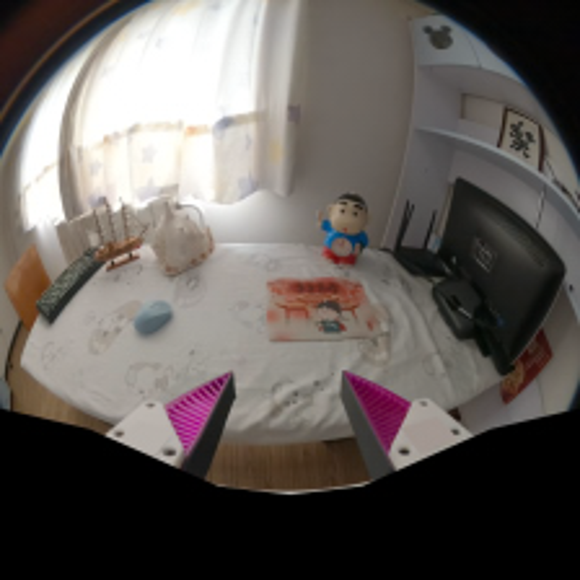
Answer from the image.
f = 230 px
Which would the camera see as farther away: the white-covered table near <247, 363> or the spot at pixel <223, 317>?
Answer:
The spot at pixel <223, 317>
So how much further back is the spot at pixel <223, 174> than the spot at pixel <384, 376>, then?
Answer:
10.2 inches
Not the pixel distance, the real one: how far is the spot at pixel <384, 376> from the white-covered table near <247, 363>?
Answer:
10.8 inches
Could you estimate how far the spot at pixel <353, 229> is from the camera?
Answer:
23.3 inches
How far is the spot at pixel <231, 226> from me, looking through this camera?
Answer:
36.4 inches
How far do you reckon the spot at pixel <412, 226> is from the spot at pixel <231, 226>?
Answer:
32.7 inches
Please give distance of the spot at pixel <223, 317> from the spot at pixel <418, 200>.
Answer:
36.5 inches
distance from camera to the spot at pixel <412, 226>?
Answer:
36.6 inches
